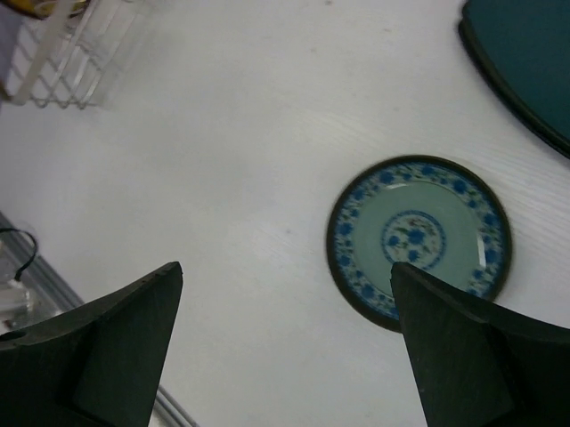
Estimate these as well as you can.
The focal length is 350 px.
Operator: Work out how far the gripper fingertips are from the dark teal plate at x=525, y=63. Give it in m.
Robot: roughly 0.240 m
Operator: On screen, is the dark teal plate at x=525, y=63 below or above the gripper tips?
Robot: above
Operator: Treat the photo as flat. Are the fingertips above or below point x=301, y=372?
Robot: above
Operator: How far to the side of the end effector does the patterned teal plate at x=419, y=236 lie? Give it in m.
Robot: right by 0.114 m
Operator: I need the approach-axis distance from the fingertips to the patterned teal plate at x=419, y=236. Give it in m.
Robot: roughly 0.104 m
